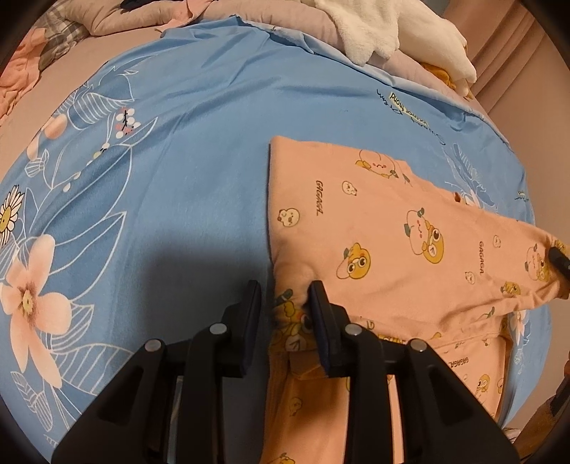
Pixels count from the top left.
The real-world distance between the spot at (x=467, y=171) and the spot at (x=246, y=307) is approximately 43.3 centimetres.
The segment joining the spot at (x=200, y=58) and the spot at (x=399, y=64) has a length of 38.1 centimetres.
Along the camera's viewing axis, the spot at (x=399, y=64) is 30.4 centimetres out.
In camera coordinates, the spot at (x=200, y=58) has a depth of 19.4 centimetres.
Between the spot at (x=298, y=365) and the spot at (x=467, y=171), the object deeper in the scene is the spot at (x=467, y=171).
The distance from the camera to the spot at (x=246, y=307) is 9.1 centimetres.
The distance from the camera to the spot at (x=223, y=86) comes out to 17.9 centimetres.
